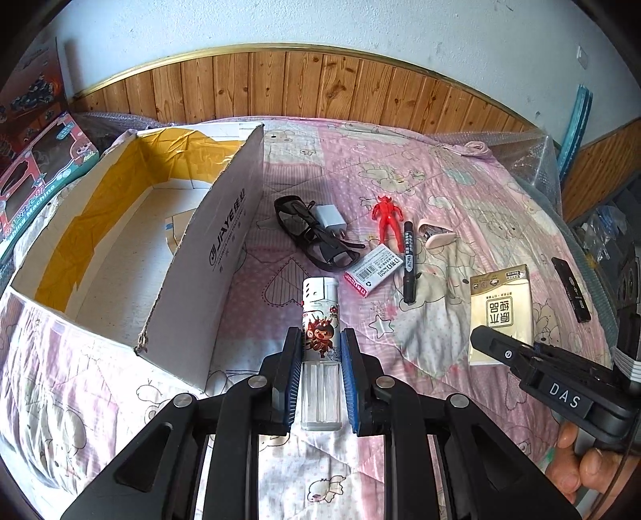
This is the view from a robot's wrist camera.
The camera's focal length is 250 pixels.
Q1. what is the distance from camera to pixel (x=513, y=344) minus the distance to pixel (x=182, y=403)
[inches]
A1. 2.3 inches

Q2. How much more depth does pixel (x=272, y=222) have than pixel (x=274, y=370)? [inches]
A2. 9.7 inches

Q3. Verify: pixel (x=321, y=259) has smaller depth from the camera than pixel (x=483, y=137). (yes/no)
A3. yes

Q4. What depth would a depth sensor at the camera report for pixel (x=406, y=310)? [inches]
A4. 10.6 inches

Q5. Please determine how far apart pixel (x=406, y=310) and pixel (x=182, y=403) are. [inches]
A5. 9.9 inches

Q6. Pixel (x=272, y=222) from pixel (x=321, y=259), distance? [inches]
A6. 3.6 inches

